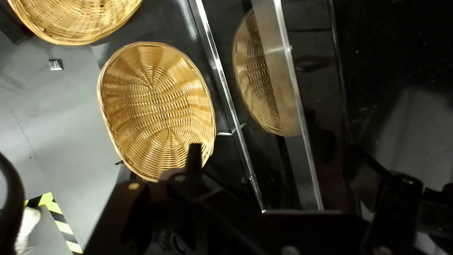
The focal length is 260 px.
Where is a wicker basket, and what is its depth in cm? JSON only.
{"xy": [154, 97], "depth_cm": 44.0}
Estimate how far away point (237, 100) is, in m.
0.434
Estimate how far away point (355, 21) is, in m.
0.143
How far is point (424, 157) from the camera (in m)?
0.192
